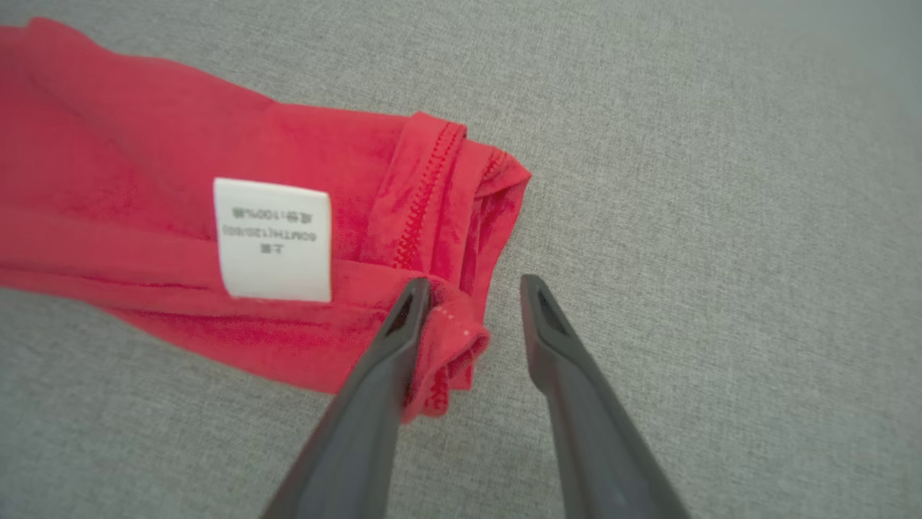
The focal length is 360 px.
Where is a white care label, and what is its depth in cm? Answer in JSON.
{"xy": [274, 240], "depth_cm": 9.2}
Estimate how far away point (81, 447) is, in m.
0.108
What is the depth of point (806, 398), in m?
0.141
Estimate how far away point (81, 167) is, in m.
0.131
